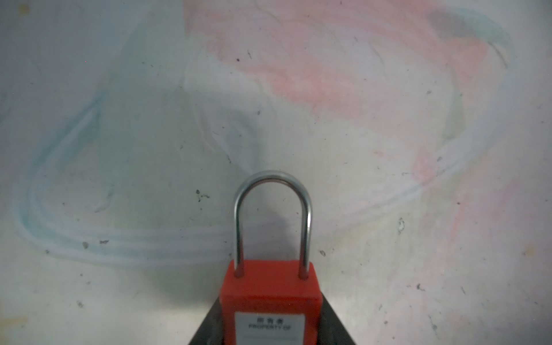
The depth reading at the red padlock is 7 cm.
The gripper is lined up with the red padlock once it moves 0 cm to the right and 2 cm up.
